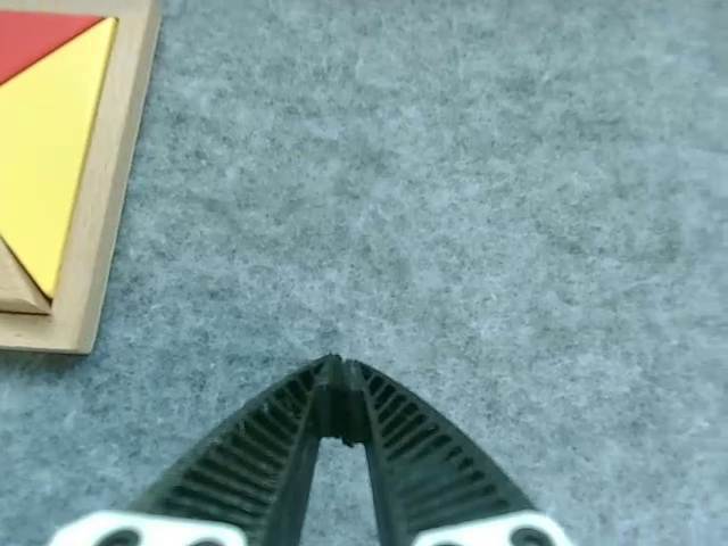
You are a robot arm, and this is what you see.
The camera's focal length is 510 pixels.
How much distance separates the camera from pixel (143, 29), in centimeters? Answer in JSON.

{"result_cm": 16.7}

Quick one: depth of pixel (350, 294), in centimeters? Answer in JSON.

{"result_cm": 15.2}

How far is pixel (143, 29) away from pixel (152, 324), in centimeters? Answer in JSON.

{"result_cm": 9.7}

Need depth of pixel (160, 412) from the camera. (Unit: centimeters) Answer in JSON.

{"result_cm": 14.1}

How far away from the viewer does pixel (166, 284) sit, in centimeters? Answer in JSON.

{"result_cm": 15.2}

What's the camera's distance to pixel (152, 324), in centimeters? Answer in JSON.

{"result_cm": 14.8}

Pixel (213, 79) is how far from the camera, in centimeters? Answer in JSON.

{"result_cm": 17.3}

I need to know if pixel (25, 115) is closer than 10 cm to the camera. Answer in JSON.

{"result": false}

